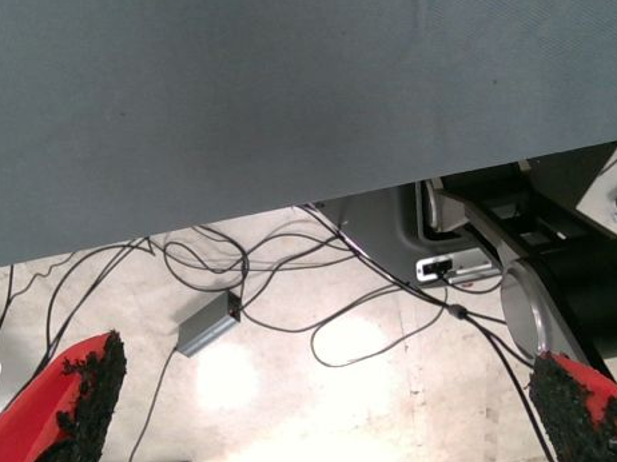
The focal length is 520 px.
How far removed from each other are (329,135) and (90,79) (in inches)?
4.01

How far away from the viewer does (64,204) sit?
233 millimetres

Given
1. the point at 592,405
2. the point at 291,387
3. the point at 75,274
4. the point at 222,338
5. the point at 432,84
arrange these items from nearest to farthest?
the point at 592,405 → the point at 432,84 → the point at 75,274 → the point at 222,338 → the point at 291,387

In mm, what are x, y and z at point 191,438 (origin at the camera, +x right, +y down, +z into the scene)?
(-424, 753, 1847)

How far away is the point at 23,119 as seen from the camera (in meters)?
0.208

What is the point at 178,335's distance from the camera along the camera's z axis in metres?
1.535

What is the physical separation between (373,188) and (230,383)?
1.556 meters

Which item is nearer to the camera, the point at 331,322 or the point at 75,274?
the point at 75,274

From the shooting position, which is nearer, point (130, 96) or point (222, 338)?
point (130, 96)

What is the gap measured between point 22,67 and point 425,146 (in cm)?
17.2

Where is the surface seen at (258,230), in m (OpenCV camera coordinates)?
(-0.132, -0.001, 1.354)

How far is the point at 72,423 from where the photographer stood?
72 millimetres

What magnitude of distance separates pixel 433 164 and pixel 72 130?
0.161m

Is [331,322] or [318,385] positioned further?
[318,385]

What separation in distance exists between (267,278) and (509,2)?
4.150 ft

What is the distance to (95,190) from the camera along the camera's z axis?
231 mm

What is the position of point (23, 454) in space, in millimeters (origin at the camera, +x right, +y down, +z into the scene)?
(-37, 29, 64)

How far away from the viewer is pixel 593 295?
0.517m

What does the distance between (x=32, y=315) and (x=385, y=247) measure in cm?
106.4

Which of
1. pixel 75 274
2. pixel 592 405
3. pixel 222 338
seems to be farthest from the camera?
pixel 222 338

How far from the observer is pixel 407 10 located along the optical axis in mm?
204

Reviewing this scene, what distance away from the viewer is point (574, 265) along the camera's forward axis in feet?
1.785

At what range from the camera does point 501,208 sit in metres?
0.849
